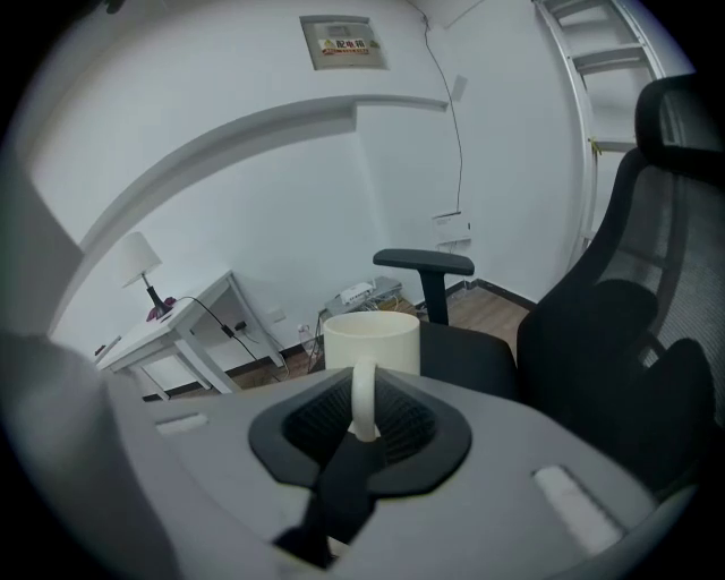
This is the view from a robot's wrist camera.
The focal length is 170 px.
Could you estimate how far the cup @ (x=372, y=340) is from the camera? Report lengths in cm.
It's roughly 10.9 centimeters from the lens.

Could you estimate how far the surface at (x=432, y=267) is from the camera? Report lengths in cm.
It's roughly 37.3 centimeters from the lens.

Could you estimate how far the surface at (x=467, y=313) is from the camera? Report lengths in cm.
It's roughly 107.4 centimeters from the lens.

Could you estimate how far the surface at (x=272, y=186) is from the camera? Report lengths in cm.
It's roughly 76.1 centimeters from the lens.

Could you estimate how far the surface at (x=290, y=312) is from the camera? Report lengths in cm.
It's roughly 103.7 centimeters from the lens.

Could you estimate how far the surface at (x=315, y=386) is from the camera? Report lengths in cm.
It's roughly 7.8 centimeters from the lens.

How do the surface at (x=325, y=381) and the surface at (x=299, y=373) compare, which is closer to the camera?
The surface at (x=325, y=381) is nearer the lens.

